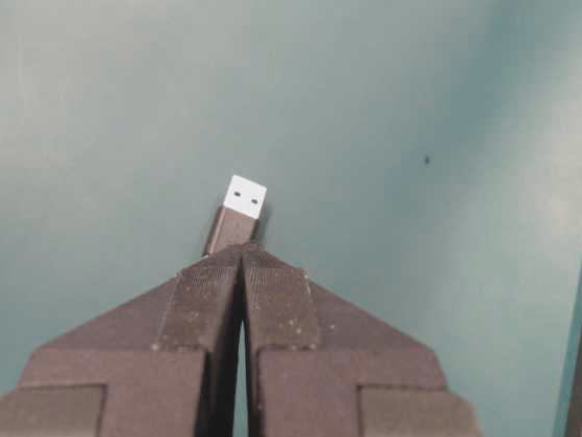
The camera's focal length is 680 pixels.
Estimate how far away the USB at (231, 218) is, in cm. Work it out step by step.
Real size: about 1.0 cm
Edge pixels: (218, 213), (255, 227)
Size in pixels = sqrt((255 - 218)^2 + (227 - 213)^2) = 40 px
Distance = focal length * real size / size in pixels = 680 * 1.0 / 40 = 17.0 cm
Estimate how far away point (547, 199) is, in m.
0.212
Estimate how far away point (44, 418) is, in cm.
7.2
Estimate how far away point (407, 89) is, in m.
0.212
